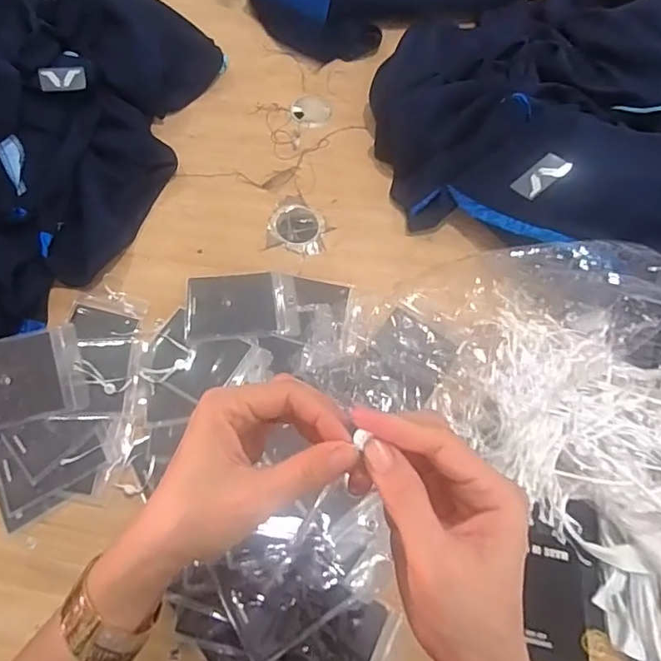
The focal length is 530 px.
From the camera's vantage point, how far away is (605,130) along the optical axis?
2.134 ft

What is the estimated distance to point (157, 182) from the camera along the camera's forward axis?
0.641 m

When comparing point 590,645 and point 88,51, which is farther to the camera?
point 88,51

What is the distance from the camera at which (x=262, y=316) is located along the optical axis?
601 mm

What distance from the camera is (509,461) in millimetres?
558

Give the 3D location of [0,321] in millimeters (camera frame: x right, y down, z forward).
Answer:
(-354, -8, 521)

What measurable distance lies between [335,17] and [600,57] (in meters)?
0.365

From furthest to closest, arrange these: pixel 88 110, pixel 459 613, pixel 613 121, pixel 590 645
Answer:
1. pixel 613 121
2. pixel 88 110
3. pixel 590 645
4. pixel 459 613

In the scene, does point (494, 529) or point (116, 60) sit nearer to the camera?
point (494, 529)

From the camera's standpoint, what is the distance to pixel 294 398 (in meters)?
0.288

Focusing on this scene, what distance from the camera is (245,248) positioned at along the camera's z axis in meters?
0.637

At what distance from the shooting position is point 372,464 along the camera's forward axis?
0.929 feet

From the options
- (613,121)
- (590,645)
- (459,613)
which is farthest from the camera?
(613,121)

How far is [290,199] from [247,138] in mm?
122

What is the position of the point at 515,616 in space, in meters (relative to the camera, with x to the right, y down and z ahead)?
(0.076, 0.121, 0.277)

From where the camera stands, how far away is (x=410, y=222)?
2.197 ft

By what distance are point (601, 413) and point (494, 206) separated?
0.232 metres

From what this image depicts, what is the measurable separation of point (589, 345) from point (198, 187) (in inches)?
18.28

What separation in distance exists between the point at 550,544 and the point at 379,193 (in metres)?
0.403

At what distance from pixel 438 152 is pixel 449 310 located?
20.0 cm

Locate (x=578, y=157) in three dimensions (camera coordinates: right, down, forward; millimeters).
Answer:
(268, -198, 628)

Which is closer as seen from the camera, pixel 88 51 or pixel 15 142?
pixel 15 142

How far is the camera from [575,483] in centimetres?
55.7
